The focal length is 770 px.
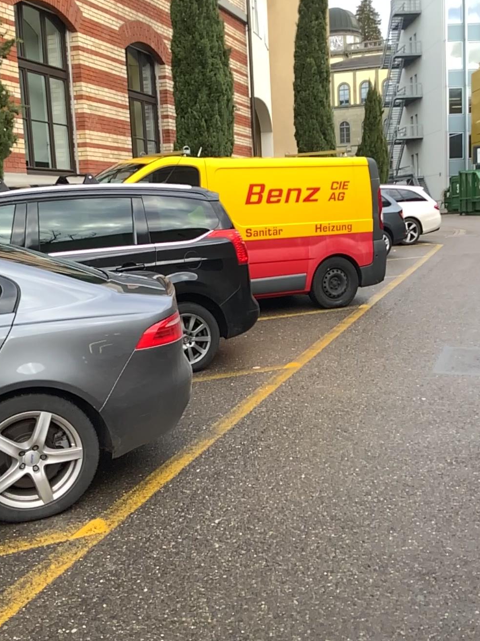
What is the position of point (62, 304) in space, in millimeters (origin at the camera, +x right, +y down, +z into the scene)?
(-923, -82, 4083)

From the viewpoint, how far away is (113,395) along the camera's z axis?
3.91m

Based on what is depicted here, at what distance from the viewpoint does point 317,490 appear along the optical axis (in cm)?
398

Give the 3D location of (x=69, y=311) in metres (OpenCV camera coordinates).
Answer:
(-0.86, -0.04, 3.96)

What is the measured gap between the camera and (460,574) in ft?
10.0

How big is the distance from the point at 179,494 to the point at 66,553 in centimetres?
74

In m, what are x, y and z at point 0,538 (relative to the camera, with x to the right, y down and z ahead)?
(-1.09, 0.99, 3.60)

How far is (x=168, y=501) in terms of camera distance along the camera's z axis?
393 centimetres

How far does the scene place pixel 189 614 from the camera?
289 centimetres

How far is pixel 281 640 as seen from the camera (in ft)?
8.83

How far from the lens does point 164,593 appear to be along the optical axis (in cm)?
306

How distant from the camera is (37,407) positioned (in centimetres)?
375

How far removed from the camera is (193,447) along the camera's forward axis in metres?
4.70
